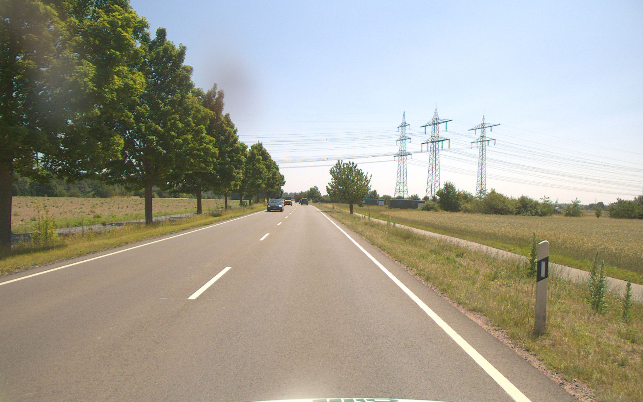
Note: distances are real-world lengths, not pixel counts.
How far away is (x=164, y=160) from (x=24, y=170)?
12768mm

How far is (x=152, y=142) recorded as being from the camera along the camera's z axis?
28.4 meters

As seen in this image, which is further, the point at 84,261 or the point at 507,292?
the point at 84,261

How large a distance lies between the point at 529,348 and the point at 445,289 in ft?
12.6

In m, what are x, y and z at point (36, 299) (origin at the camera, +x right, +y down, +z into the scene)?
(-4.32, 1.45, 8.05)

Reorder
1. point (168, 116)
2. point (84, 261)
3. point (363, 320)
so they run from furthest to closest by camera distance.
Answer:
point (168, 116)
point (84, 261)
point (363, 320)

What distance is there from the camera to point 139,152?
30282 mm

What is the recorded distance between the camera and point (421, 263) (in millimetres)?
13253

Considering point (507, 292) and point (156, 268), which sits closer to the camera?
point (507, 292)

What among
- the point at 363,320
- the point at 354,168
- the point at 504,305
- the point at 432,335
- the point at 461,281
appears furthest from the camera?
the point at 354,168

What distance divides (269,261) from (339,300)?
5464 millimetres

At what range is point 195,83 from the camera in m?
31.4

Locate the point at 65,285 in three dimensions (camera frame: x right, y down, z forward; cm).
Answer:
(-461, 147, 952)

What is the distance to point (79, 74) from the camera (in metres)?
14.3

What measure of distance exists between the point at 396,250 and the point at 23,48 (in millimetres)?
11040

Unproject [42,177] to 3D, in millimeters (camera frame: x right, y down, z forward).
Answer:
(-8835, -607, 16814)

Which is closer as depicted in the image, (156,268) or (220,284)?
(220,284)

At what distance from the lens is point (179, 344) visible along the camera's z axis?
5693 millimetres

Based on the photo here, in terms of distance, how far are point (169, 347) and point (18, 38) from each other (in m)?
10.4

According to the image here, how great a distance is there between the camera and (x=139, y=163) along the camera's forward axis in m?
30.7

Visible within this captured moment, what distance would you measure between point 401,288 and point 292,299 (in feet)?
7.01

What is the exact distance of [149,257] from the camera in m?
14.0

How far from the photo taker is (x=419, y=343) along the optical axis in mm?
5851
